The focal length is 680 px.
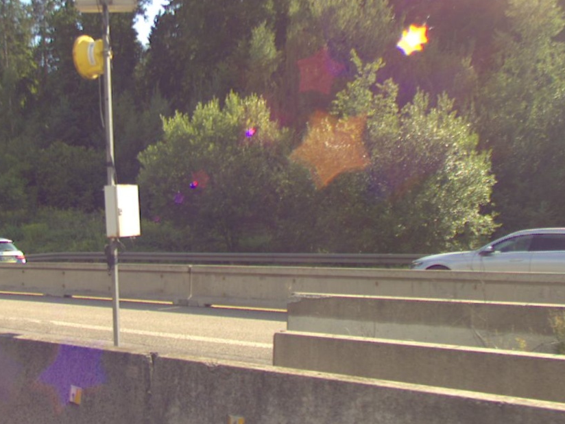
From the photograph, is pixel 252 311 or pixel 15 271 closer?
pixel 252 311

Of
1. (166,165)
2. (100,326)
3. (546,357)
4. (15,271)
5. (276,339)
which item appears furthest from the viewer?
(166,165)

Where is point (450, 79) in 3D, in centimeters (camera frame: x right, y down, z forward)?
(992, -790, 4605)

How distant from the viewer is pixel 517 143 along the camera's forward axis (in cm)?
3950

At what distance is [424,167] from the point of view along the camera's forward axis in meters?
26.7

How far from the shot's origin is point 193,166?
29154 millimetres

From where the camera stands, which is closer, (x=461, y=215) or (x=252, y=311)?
(x=252, y=311)

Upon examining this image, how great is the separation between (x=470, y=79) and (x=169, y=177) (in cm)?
2320

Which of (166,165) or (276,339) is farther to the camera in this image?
(166,165)

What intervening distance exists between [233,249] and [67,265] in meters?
14.2

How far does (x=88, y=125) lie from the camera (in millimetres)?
69090

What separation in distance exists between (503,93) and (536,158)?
5.69 meters

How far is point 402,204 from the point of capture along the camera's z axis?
25.6 m

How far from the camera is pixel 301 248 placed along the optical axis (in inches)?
1182

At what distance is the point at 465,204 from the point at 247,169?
28.4 feet

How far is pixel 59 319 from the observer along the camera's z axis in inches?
443

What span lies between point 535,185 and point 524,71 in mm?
6868

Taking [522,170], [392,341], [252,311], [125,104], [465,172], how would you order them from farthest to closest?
[125,104] > [522,170] > [465,172] > [252,311] > [392,341]

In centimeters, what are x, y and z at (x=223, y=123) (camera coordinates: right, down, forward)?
(-265, -383, 3074)

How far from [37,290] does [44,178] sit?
125ft

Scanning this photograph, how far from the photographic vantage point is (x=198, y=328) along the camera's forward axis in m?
10.3

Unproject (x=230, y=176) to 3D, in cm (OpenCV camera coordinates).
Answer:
(-220, -146, 2907)

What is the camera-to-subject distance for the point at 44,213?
49.0 metres
